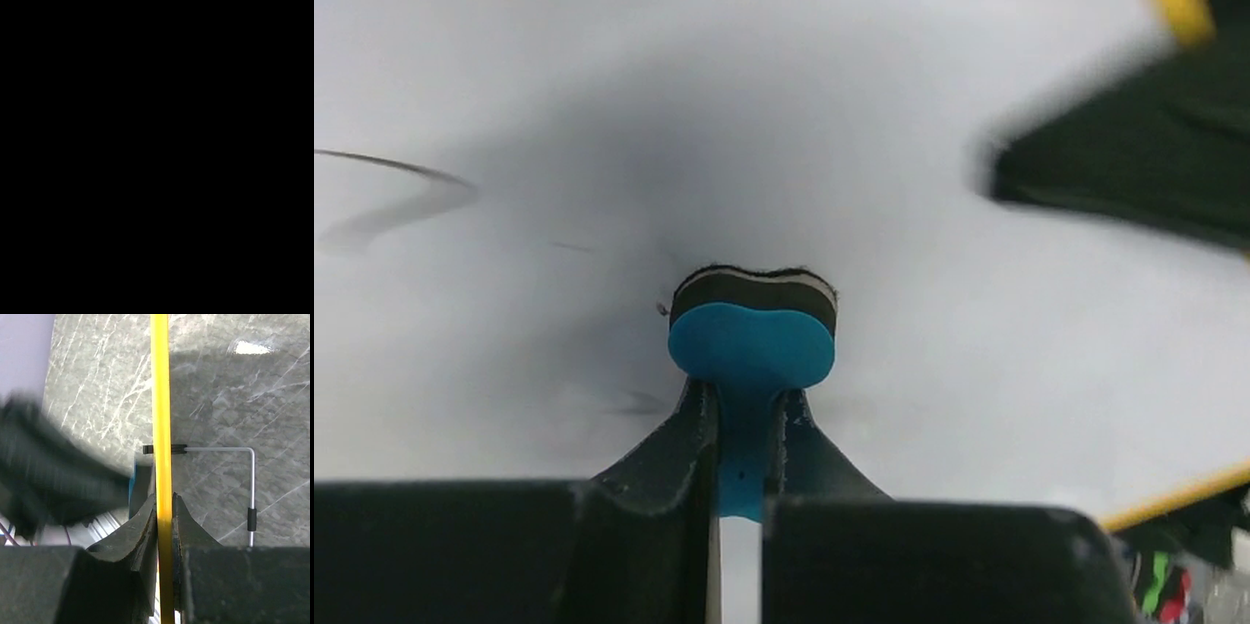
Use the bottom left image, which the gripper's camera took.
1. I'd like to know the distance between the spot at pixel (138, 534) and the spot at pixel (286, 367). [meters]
Approximately 0.254 m.
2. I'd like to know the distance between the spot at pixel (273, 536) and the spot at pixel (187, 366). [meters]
Approximately 0.247 m.
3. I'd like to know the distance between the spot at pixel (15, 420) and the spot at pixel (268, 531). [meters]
Approximately 0.266 m.
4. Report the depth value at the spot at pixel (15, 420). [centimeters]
Approximately 16.8 cm.
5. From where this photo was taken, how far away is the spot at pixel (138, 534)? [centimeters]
Approximately 8.8 cm.
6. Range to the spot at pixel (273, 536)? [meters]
Approximately 0.280 m.
